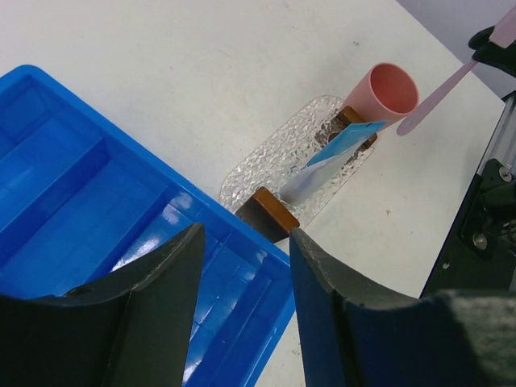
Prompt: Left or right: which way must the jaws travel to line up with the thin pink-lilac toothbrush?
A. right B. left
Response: A. right

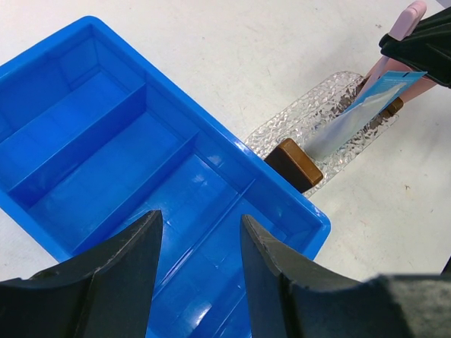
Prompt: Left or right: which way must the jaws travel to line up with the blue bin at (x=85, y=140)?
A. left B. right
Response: A. left

